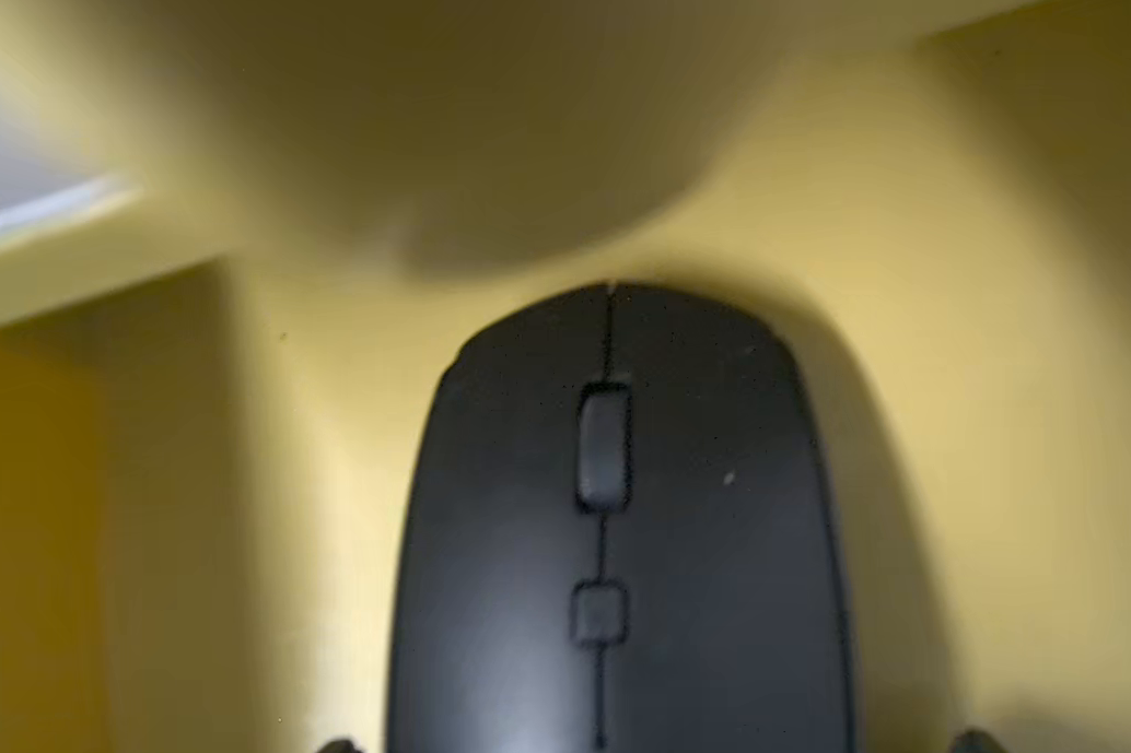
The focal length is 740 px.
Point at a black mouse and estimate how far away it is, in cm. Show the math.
Position in the image: (627, 743)
Endpoints: (390, 667), (852, 662)
Apparent size = √((852 - 390)² + (667 - 662)²) = 462 px
Real size ≈ 5.3 cm
Distance = focal length × real size / apparent size = 740 × 5.3 / 462 = 8.5 cm
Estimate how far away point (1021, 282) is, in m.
0.116
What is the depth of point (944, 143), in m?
0.122
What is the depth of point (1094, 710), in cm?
10.2
